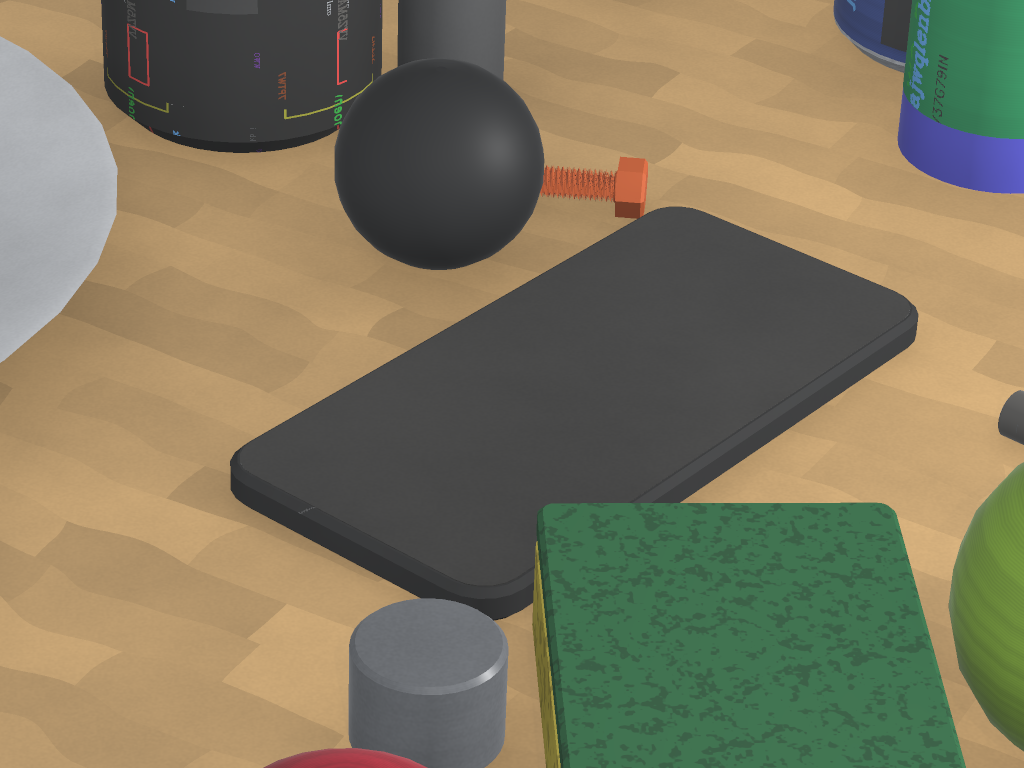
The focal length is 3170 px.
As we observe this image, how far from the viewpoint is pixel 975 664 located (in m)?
0.564

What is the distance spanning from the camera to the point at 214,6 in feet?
2.460

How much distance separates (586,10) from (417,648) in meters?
0.320

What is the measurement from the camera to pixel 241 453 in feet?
2.127

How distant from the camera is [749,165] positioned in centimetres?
78.0

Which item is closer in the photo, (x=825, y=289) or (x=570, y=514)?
(x=570, y=514)

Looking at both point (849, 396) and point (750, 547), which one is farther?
point (849, 396)

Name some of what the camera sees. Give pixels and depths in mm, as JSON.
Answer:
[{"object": "cylinder", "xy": [429, 684], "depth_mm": 562}]

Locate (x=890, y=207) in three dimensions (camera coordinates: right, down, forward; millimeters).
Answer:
(91, -43, 764)

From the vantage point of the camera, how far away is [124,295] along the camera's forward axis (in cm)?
71.7

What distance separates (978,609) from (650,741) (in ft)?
0.216

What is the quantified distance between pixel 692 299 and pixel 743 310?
1.2 cm

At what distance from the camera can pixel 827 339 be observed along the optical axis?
2.279ft

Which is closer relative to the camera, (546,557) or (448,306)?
(546,557)

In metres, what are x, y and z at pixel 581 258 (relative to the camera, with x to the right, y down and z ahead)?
(0.016, -0.029, 0.721)

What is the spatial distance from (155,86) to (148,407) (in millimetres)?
118

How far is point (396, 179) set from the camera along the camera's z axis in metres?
0.702

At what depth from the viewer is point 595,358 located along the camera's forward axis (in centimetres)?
68.5
